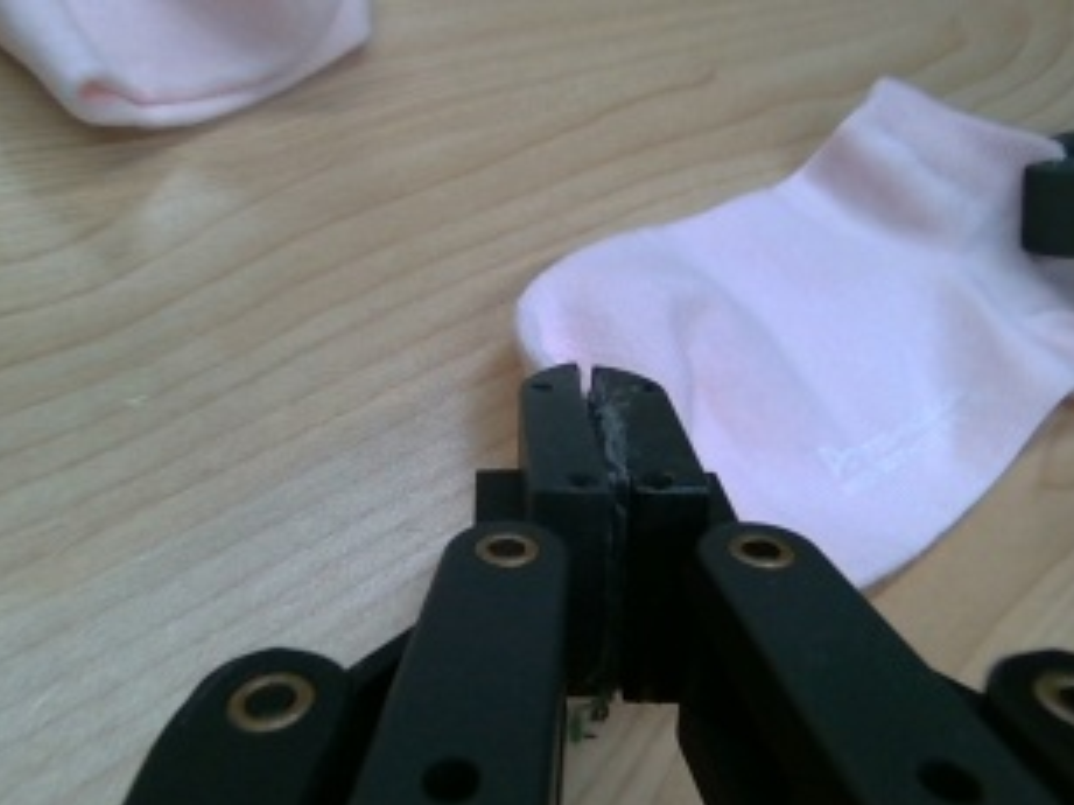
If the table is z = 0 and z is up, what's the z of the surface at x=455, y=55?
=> approximately 0 millimeters
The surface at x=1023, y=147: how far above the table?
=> approximately 24 millimeters
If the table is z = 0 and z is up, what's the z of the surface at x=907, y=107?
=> approximately 20 millimeters
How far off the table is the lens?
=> approximately 106 millimeters
